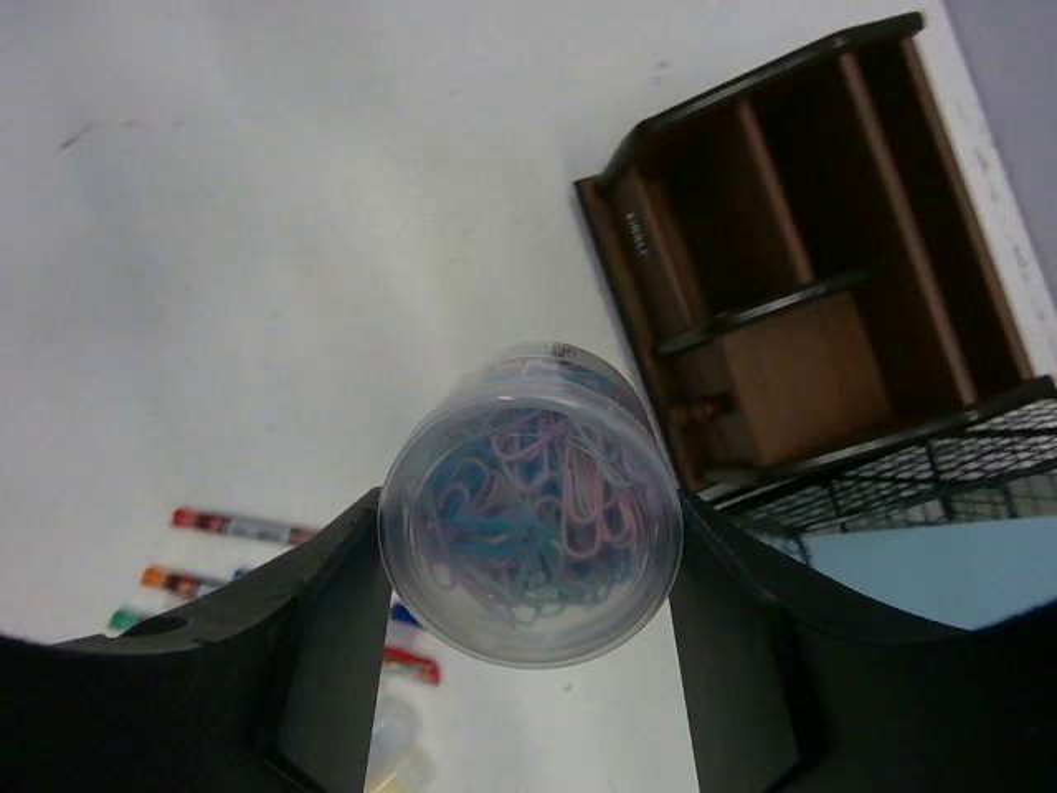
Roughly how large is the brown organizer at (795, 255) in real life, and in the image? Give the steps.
True size ≈ 18.1 cm
Edge pixels: (740, 78), (865, 451)
Size in pixels = sqrt((865 - 740)^2 + (451 - 78)^2) = 393 px
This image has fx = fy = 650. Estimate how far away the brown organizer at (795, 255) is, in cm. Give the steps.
Depth = focal length * true size / size in pixels = 650 * 18.1 / 393 = 29.9 cm
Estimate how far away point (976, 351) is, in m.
0.306
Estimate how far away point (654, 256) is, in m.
0.351
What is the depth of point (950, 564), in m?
0.277
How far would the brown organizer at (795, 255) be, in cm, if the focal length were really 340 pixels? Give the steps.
Depth = focal length * true size / size in pixels = 340 * 18.1 / 393 = 15.7 cm
